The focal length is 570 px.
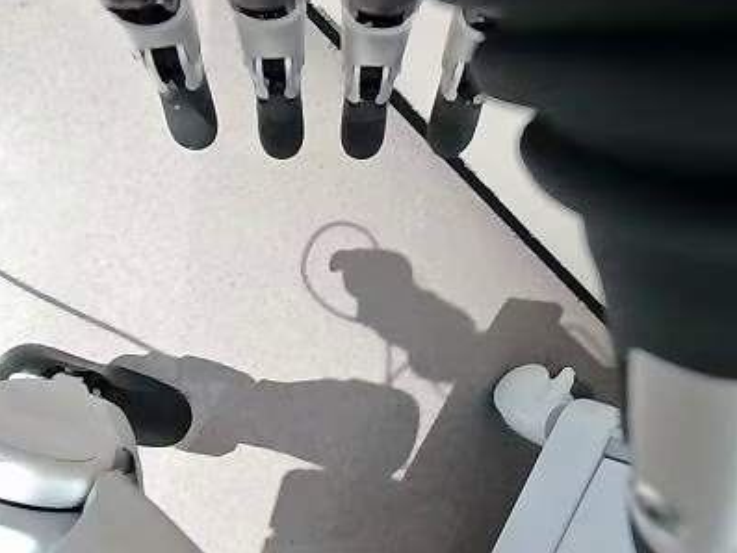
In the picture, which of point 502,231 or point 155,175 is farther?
point 502,231

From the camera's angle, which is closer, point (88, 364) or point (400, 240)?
point (88, 364)

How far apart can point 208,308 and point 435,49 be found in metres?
0.404

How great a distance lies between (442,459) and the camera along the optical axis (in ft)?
2.629

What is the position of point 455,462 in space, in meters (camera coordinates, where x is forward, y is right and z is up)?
(0.809, 0.123, -0.264)

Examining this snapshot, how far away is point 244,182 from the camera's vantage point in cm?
70.2

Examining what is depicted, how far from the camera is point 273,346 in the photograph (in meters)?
0.708

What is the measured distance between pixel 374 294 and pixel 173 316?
10.72 inches

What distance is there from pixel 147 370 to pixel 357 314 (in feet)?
0.920

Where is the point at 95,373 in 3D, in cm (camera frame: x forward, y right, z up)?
(54.2, -27.1, -9.7)

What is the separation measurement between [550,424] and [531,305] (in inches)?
7.74

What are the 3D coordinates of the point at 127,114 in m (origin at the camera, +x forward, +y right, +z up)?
(0.621, -0.267, 0.180)

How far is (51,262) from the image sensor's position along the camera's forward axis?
578 mm

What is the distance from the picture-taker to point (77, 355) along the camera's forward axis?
577mm

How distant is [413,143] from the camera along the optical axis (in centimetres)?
81.3

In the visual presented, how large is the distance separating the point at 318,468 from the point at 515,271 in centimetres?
40.8

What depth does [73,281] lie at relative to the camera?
58.4cm

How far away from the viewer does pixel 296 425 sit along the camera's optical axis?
2.344 feet

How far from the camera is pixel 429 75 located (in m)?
0.730

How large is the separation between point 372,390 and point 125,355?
324 millimetres
